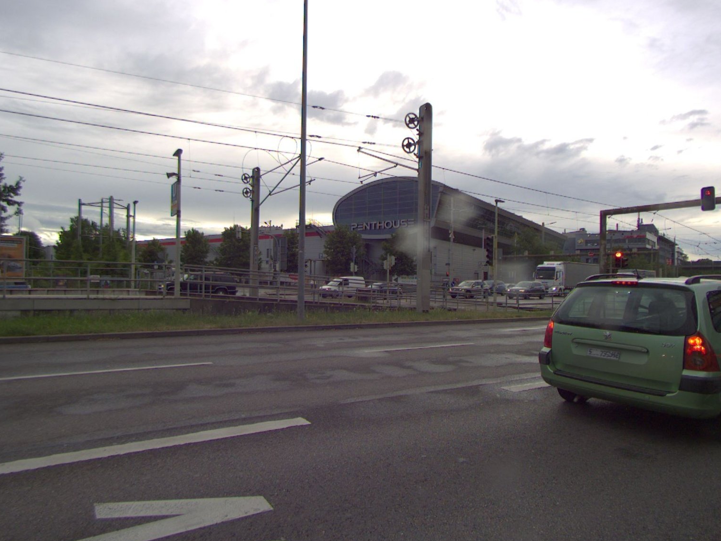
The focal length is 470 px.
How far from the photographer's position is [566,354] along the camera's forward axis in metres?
5.13

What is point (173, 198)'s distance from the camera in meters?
13.0

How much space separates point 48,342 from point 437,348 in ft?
24.3

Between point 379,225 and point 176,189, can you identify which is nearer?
point 176,189

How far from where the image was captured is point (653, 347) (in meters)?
4.54

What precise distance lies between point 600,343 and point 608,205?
972 inches

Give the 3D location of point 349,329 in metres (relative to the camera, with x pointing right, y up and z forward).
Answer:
(-0.29, -1.43, 11.93)

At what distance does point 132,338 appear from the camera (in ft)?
30.6

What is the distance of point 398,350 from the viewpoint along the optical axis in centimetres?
915

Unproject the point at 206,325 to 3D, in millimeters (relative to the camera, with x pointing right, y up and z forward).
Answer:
(-3619, -1241, 10720)

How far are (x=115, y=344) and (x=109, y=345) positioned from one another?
0.95 feet

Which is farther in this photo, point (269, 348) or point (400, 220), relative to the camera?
point (400, 220)

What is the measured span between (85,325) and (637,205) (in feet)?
85.4

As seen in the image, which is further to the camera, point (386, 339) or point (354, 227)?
point (354, 227)

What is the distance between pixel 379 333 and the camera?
11175 millimetres

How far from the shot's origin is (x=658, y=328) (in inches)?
176

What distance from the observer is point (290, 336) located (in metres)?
10.2

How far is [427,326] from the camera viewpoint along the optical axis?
13.3m

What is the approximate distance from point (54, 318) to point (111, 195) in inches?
1389

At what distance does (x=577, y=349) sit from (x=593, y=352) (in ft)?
0.61

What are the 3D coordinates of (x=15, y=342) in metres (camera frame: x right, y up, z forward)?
(-6.39, -1.28, 8.24)

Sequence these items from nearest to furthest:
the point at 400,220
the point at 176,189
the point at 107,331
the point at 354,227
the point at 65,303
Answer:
the point at 107,331 → the point at 65,303 → the point at 176,189 → the point at 354,227 → the point at 400,220

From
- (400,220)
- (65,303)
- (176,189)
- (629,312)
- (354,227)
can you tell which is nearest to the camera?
(629,312)
